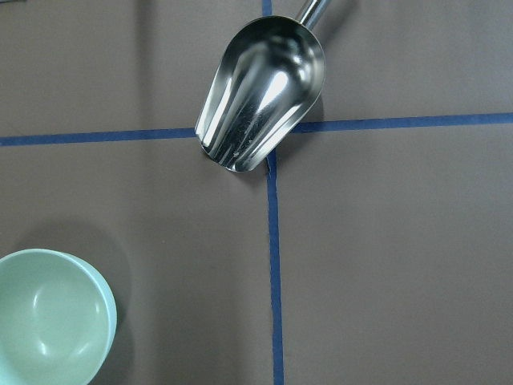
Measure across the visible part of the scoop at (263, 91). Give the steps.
Physical size ~ 14.9 cm
Edge pixels: (230, 169), (294, 20)
Size in pixels = sqrt((294 - 230)**2 + (169 - 20)**2) = 162 px
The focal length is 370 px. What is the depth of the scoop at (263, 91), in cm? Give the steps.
Depth = focal length * physical size / size in pixels = 370 * 14.9 / 162 = 34.0 cm
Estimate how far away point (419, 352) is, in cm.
35.6
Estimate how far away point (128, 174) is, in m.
0.384
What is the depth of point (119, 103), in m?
0.388
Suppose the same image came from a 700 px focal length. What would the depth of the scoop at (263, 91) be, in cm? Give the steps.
Depth = focal length * physical size / size in pixels = 700 * 14.9 / 162 = 64.4 cm
